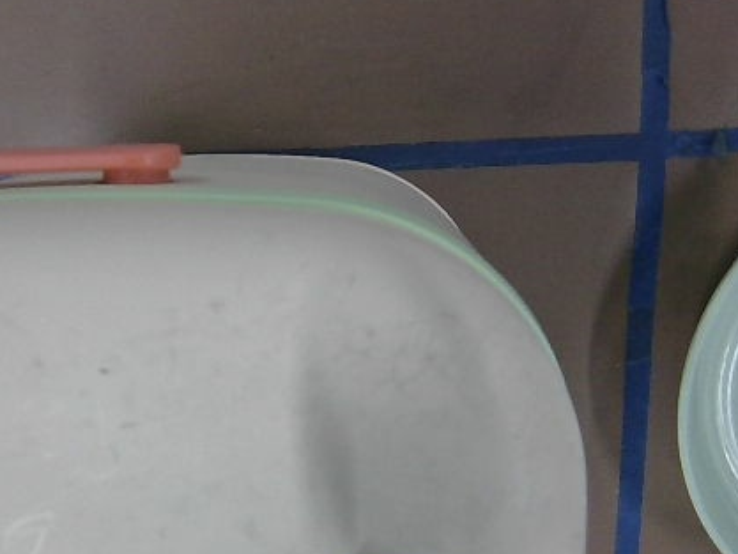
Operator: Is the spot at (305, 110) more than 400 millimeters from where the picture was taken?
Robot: No
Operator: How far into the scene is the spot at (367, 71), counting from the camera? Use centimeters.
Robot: 30.7 centimeters
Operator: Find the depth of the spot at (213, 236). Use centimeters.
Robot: 14.8 centimeters
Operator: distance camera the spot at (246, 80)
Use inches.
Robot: 12.1 inches
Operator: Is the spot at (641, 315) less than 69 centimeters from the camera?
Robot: Yes
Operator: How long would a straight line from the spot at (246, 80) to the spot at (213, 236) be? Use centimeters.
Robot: 17.4 centimeters
